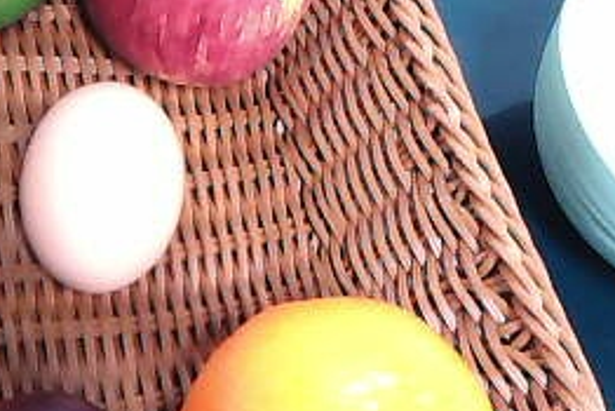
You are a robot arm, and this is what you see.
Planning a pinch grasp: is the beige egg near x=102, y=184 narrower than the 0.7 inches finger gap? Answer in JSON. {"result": false}
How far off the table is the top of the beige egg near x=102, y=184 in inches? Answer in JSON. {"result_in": 2.1}
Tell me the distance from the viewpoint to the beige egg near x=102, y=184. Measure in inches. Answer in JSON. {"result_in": 10.7}
